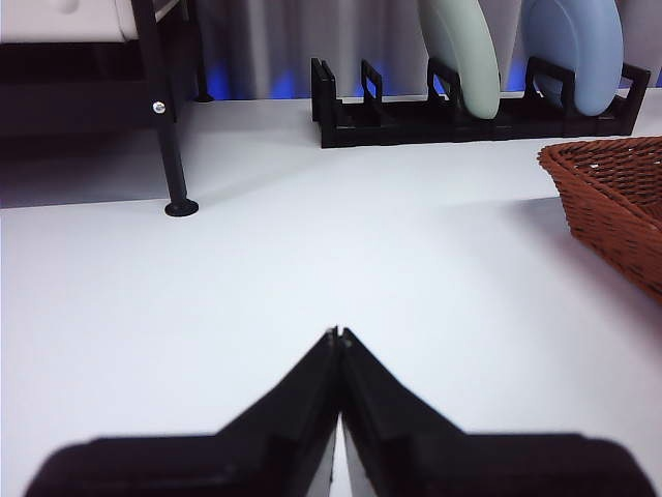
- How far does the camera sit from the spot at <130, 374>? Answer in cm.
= 26
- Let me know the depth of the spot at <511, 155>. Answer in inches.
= 21
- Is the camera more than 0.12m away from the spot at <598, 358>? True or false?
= true
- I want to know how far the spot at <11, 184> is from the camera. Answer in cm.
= 45
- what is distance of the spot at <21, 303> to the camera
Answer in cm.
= 31
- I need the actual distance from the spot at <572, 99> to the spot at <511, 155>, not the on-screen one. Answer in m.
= 0.12
